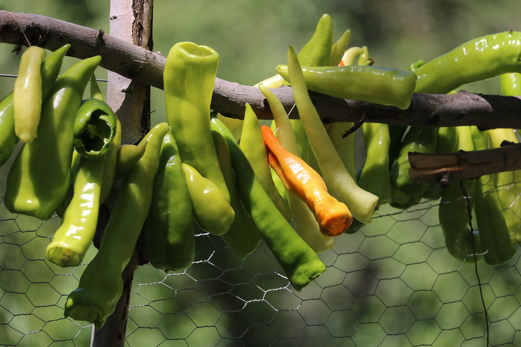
At full length, the orange pepper at pixel (307,186) measures close to 11.4 centimeters.
At full length, the hanging pepper at pixel (117,240) measures close to 16.1 centimeters.
A gripper closing on the orange pepper at pixel (307,186) needs an opening of about 2.6 centimeters.
In camera coordinates, the orange pepper at pixel (307,186) has a depth of 58.2 centimeters.
Taking depth into account, the hanging pepper at pixel (117,240) and the orange pepper at pixel (307,186) are 16.4 centimeters apart.
